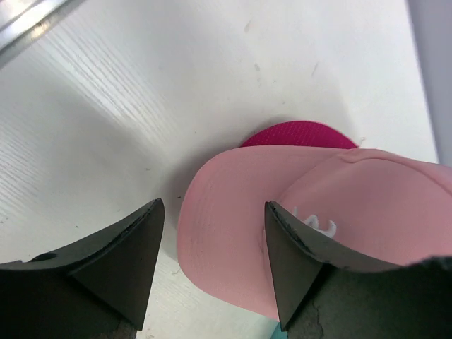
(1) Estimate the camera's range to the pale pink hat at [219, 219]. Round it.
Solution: Seen from the camera, the pale pink hat at [219, 219] lies at a depth of 0.23m.
